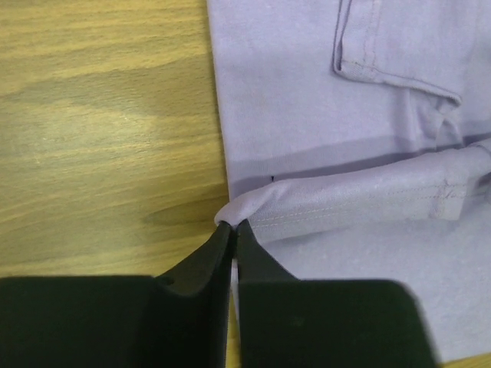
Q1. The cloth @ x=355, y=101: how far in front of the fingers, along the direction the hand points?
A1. 70 millimetres.

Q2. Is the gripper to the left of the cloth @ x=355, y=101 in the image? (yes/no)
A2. Yes.

